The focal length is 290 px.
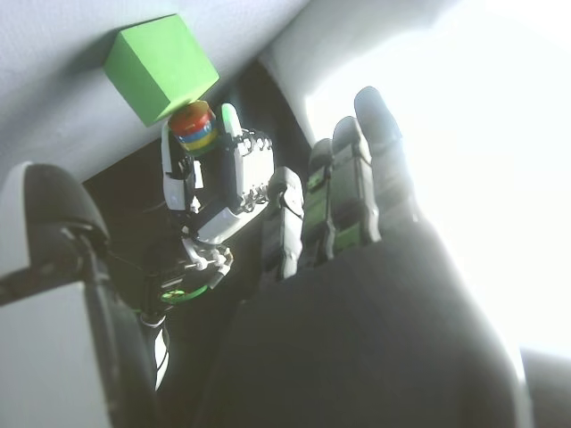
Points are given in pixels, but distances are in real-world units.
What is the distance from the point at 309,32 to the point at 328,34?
1.55 inches

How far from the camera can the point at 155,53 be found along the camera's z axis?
223 millimetres

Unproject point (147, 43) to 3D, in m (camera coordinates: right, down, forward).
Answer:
(-0.119, -0.140, 0.220)

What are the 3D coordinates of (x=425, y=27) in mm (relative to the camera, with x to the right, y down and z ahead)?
(162, -272, 395)

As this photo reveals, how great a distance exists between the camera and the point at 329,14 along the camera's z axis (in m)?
0.45

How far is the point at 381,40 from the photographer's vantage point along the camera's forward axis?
0.43 meters

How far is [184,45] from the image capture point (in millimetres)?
241

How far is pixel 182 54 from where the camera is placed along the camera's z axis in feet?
0.78

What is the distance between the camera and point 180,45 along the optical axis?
0.24 m

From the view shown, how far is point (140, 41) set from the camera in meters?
0.22

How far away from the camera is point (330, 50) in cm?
49.0

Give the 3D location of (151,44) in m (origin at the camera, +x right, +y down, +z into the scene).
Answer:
(-0.117, -0.140, 0.222)

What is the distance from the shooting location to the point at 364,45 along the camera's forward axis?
1.489ft
